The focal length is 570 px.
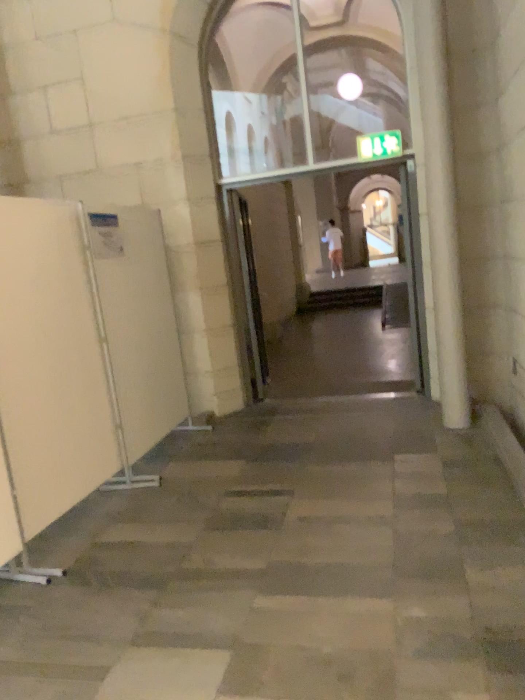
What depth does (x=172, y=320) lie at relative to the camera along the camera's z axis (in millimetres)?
4957

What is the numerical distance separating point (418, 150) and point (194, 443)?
281 centimetres

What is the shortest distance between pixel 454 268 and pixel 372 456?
5.01ft

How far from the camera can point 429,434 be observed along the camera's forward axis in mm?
4277

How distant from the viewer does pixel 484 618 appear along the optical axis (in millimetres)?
2213

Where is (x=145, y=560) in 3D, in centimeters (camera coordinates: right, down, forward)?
(-60, 108, 292)

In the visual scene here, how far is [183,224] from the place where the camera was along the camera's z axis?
5.00m

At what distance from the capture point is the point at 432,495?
3.28 metres

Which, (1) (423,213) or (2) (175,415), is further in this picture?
(2) (175,415)

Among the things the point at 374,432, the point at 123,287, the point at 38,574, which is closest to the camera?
the point at 38,574

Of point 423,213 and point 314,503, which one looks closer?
point 314,503

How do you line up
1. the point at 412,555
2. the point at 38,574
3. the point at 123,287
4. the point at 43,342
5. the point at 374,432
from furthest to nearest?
the point at 374,432, the point at 123,287, the point at 43,342, the point at 38,574, the point at 412,555

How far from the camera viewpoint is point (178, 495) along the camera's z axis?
3707 mm

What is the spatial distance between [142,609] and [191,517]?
0.88 metres

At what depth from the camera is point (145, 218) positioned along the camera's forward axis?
460 cm

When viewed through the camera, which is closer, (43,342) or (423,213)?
(43,342)

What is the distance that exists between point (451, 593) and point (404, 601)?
0.20 metres

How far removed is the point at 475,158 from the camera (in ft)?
14.9

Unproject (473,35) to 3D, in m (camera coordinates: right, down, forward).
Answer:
(1.42, -2.12, 3.90)

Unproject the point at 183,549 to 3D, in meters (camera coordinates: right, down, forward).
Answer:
(-0.42, 1.05, 3.00)

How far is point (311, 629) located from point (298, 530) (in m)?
0.81

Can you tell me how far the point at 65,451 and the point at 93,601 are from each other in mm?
1019

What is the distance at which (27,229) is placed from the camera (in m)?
3.20
